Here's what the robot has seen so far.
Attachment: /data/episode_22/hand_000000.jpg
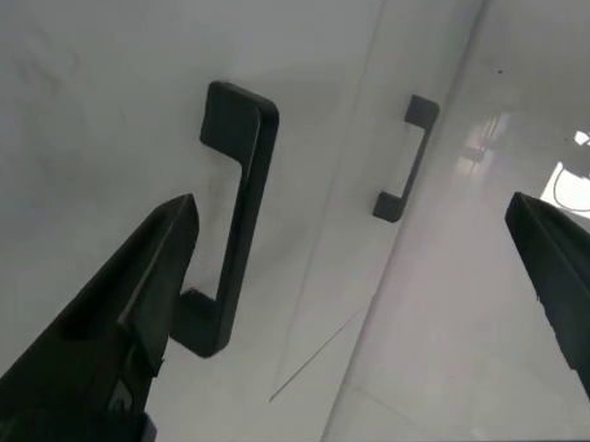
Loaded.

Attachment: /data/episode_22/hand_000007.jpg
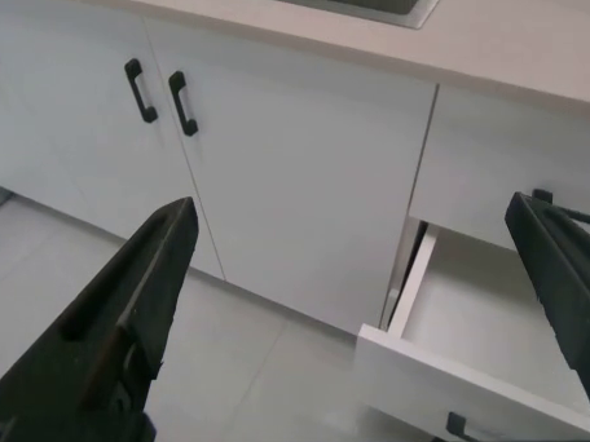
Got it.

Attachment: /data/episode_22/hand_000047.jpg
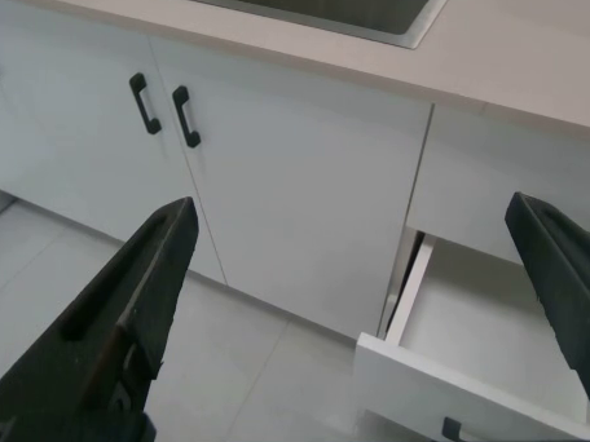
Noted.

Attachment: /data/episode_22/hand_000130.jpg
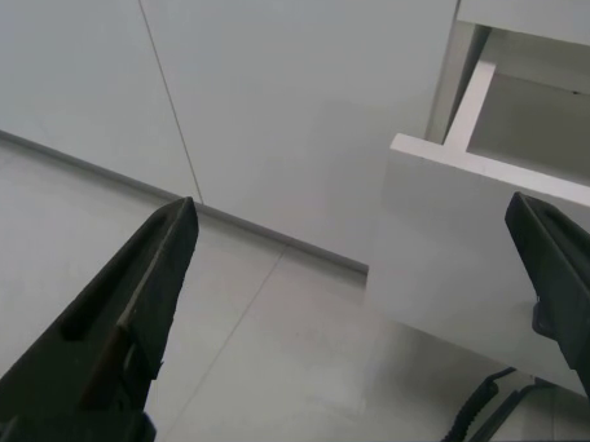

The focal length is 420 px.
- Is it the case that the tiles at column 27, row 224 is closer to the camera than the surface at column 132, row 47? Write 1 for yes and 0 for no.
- 0
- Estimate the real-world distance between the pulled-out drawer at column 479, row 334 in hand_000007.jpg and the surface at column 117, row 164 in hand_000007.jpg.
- The pulled-out drawer at column 479, row 334 in hand_000007.jpg and the surface at column 117, row 164 in hand_000007.jpg sit about 27.1in from each other.
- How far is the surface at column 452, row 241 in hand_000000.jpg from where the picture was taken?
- The surface at column 452, row 241 in hand_000000.jpg is at a depth of 19.0in.
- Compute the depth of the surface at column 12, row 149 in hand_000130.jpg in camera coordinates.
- As far as I can tell, the surface at column 12, row 149 in hand_000130.jpg is 38.7in from the camera.
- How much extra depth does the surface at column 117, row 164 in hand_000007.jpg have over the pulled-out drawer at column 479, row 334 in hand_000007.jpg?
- The camera's distance to the surface at column 117, row 164 in hand_000007.jpg is greater than its distance to the pulled-out drawer at column 479, row 334 in hand_000007.jpg by 7.2in.
